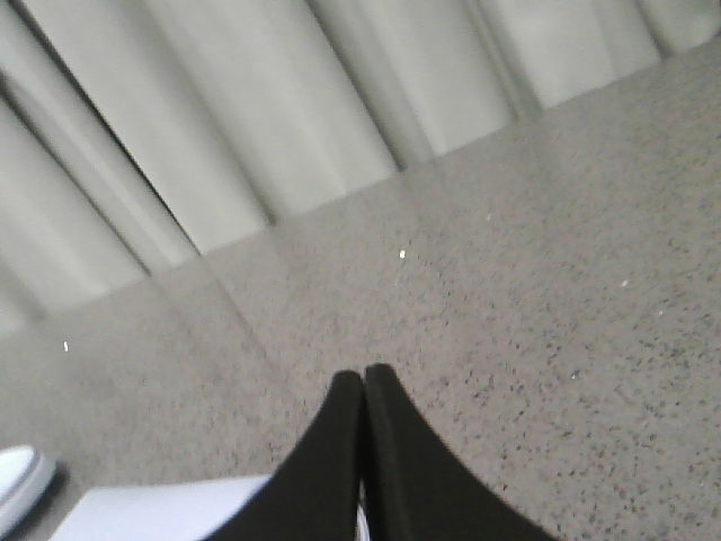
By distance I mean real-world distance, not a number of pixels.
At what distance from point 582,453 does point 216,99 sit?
0.522m

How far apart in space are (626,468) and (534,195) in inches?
10.07

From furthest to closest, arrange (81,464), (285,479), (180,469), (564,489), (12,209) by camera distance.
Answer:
1. (12,209)
2. (81,464)
3. (180,469)
4. (564,489)
5. (285,479)

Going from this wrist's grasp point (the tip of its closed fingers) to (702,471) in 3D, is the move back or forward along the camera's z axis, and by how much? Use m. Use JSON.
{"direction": "forward", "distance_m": 0.079}

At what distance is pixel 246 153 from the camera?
24.84 inches

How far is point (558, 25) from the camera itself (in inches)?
21.63

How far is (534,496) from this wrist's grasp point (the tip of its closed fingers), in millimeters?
133

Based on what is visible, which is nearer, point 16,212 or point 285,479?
point 285,479

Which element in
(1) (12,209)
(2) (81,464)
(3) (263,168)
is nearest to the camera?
(2) (81,464)

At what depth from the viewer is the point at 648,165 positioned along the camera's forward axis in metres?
0.392

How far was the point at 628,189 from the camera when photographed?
37.5cm

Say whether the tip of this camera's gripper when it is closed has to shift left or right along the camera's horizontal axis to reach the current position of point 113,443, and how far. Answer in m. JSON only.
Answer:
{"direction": "left", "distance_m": 0.177}

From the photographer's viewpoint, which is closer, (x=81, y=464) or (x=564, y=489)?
(x=564, y=489)

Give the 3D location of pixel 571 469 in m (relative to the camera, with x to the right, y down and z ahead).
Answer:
(0.081, 0.083, 0.219)

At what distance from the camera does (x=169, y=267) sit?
0.691 meters

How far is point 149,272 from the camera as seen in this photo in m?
0.710

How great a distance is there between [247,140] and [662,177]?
1.395 feet

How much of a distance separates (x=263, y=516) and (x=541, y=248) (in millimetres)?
323

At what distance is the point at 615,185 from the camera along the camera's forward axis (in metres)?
0.387

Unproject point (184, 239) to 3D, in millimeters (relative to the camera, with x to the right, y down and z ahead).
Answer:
(-225, -24, 687)

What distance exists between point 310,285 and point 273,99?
24.2 cm

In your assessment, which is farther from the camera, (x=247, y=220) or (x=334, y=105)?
(x=247, y=220)

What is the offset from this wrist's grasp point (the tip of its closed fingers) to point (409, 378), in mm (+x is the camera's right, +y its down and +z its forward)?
(24, 35, 190)

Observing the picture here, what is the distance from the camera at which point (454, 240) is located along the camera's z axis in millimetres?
423

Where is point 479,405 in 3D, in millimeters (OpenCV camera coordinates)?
(56, 71, 269)

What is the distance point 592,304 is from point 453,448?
0.109 m

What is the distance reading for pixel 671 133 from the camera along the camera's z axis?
0.416 metres
